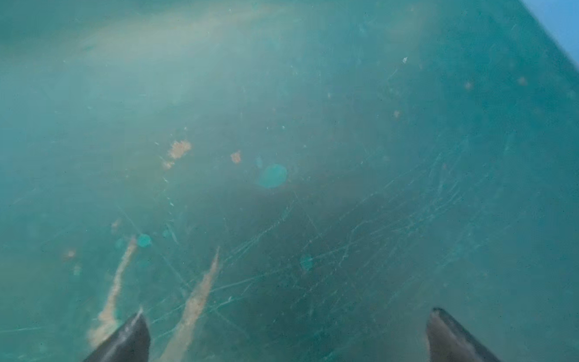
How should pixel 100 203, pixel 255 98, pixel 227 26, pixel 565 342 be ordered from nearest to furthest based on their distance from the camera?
pixel 565 342, pixel 100 203, pixel 255 98, pixel 227 26

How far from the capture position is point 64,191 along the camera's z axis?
0.628ft

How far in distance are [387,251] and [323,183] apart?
0.173 feet

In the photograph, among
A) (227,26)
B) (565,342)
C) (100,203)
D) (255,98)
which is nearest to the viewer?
(565,342)

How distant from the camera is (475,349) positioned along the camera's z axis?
0.08 m

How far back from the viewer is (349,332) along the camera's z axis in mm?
159

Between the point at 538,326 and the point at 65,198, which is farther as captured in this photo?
the point at 65,198

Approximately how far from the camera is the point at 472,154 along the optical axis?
19.7 centimetres

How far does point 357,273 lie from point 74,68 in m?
0.26

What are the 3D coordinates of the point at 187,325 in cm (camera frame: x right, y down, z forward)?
(-5.4, 7.1, 16.1)

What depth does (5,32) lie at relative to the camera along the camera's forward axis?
25.2 cm

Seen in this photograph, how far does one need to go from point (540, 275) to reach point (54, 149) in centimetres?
31.5

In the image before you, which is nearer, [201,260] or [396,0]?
[201,260]

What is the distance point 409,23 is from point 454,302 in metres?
0.20

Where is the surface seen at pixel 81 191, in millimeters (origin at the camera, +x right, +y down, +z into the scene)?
(-138, 6, 191)

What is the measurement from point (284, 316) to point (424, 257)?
85 millimetres

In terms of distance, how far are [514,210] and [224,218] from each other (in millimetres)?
175

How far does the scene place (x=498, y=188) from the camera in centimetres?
18.8

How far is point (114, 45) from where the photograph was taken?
0.24 meters

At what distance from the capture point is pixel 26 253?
0.18 m

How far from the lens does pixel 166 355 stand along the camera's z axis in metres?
0.16

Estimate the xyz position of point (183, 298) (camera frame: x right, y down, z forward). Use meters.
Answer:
(-0.059, 0.060, 0.166)

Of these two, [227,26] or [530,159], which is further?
[227,26]
